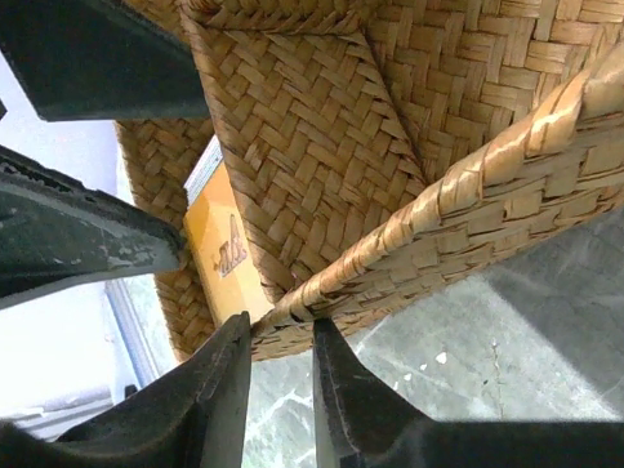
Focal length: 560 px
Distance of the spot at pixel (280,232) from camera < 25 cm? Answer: Yes
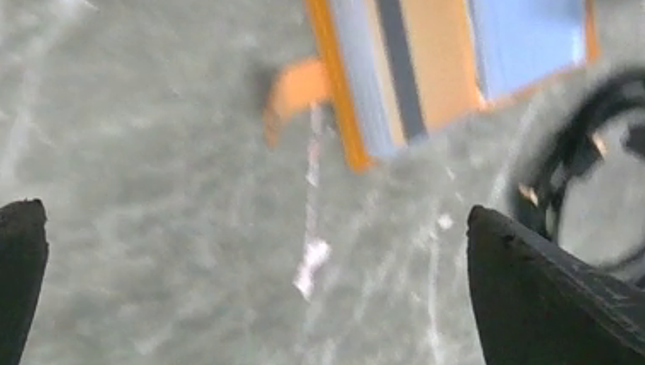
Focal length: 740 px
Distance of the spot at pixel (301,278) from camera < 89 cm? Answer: Yes
